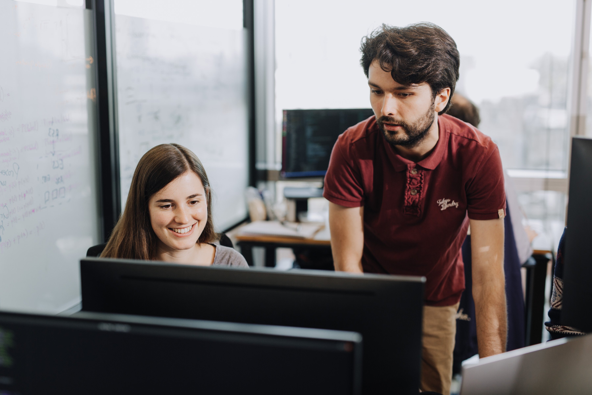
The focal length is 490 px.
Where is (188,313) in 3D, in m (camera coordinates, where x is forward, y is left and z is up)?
(0.76, 0.17, -0.18)

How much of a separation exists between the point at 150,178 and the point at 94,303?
641mm

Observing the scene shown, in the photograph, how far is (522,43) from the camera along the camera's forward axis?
125 inches

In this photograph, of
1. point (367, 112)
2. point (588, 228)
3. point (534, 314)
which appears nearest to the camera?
point (588, 228)

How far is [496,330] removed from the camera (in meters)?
1.27

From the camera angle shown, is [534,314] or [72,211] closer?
[72,211]

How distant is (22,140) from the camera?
1.58 meters

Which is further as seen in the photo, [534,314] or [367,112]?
[367,112]

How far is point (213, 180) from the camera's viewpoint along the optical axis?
291 centimetres

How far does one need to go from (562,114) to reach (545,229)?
30.2 inches

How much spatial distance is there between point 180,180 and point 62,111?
661mm

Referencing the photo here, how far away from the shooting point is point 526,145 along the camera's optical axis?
10.8 ft

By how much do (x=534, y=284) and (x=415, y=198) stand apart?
126 cm

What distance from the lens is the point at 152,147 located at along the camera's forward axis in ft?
6.74

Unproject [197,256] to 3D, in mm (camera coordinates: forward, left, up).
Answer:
(1490, 299, -178)

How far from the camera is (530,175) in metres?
3.30

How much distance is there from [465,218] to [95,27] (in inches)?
60.5

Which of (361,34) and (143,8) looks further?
(361,34)

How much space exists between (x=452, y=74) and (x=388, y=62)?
223 mm

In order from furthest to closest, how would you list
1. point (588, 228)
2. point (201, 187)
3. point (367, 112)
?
point (367, 112) → point (201, 187) → point (588, 228)

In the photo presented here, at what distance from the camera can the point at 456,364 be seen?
90.7 inches

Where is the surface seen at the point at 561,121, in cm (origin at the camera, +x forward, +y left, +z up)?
(326, -176, 50)

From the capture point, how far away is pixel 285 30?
11.5 feet
